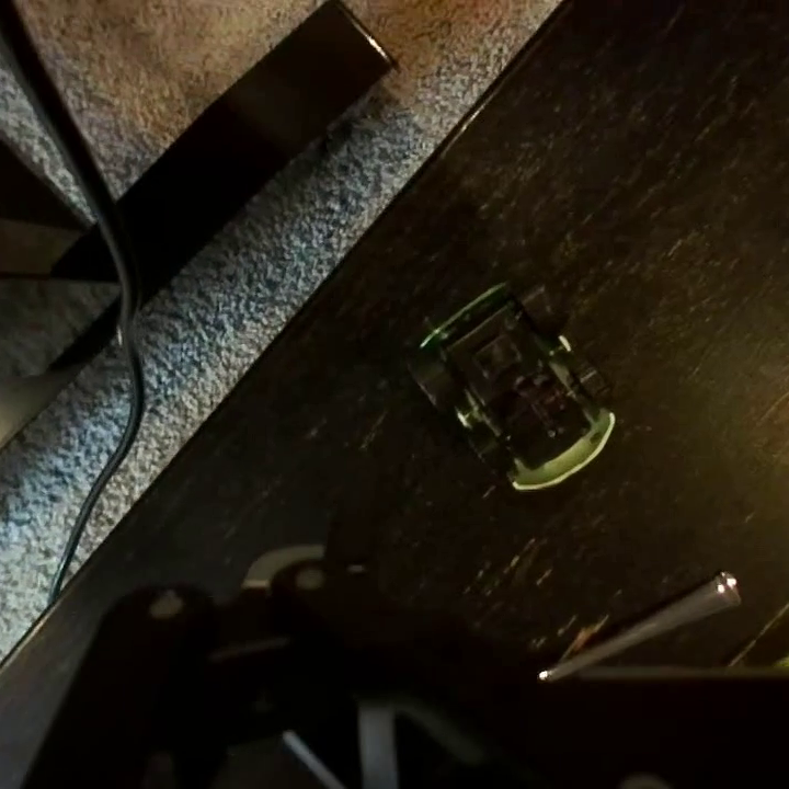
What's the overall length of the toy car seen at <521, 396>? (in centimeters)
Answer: 9.0 centimeters
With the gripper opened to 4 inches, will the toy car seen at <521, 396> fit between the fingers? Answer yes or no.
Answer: Yes
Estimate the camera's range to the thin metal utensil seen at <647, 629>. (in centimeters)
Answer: 38.8 centimeters
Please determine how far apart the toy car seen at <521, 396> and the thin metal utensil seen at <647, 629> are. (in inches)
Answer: 5.3 inches
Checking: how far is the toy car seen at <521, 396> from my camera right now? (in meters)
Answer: 0.351 meters
